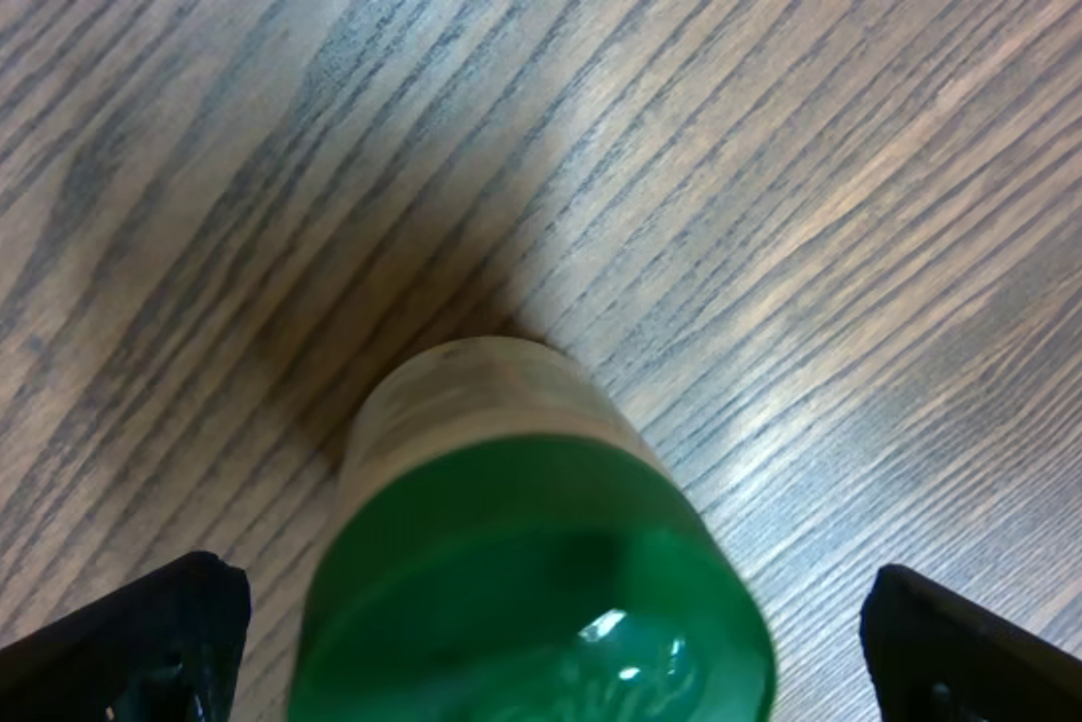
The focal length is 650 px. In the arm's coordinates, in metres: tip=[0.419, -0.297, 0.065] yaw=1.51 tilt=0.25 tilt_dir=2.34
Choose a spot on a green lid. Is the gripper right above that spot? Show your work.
Green lid: pixel (542, 584)
Going straight down, the gripper lands at: (540, 593)
Error right in the picture ≈ -0.003 m
Error up in the picture ≈ 0.013 m
Picture right, in the arm's axes = (cos(yaw), sin(yaw)) = (cos(1.51), sin(1.51)) = (0.061, 0.998)
Picture up, in the arm's axes = (-sin(yaw), cos(yaw)) = (-0.998, 0.061)
Move = error right · picture right + error up · picture up = -0.003 · (0.061, 0.998) + 0.013 · (-0.998, 0.061) = (-0.013, -0.002) m
Target = tip + move = (0.419, -0.297) + (-0.013, -0.002) = (0.406, -0.299) m
Length of the move = √((-0.013)² + (-0.002)²) = 0.013 m
Lined up (within 0.02 m)? 0.013 < 0.02, so yes
